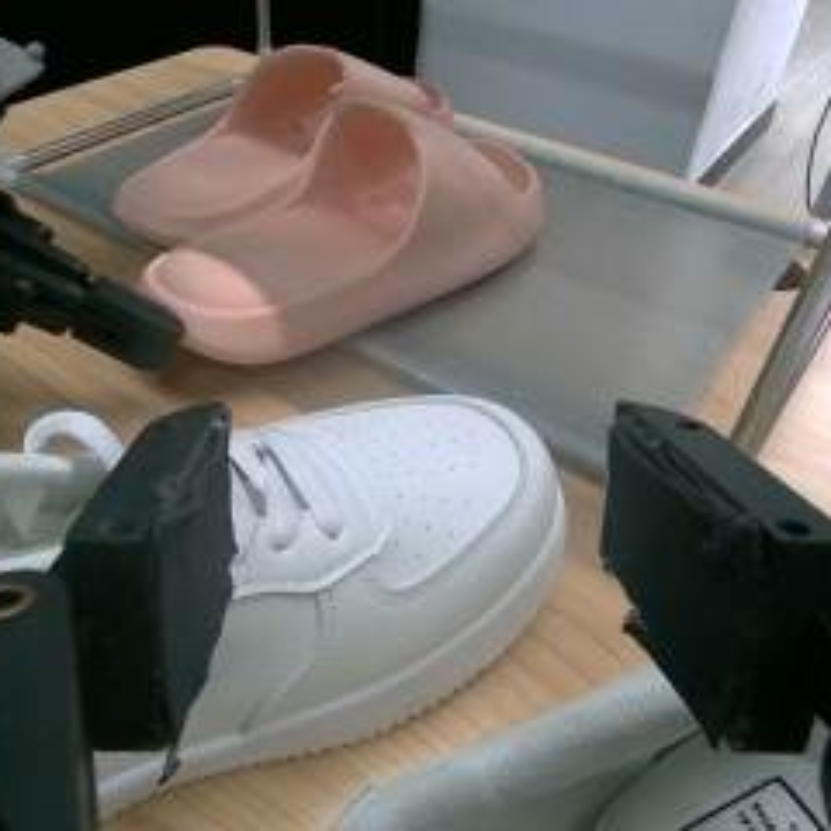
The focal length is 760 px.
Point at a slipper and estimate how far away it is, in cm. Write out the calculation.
Position in the image: (226, 174)
Edges: (117, 199), (392, 76)
Size in the image = sqrt((392 - 117)^2 + (199 - 76)^2) = 301 px
Real size: about 18.2 cm
Distance from the camera = focal length * real size / size in the image = 760 * 18.2 / 301 = 46.0 cm
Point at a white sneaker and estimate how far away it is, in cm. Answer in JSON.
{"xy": [399, 510], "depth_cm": 20.9}
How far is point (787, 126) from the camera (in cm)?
217.7
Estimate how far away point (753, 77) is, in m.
1.82
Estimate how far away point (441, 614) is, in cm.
20.8
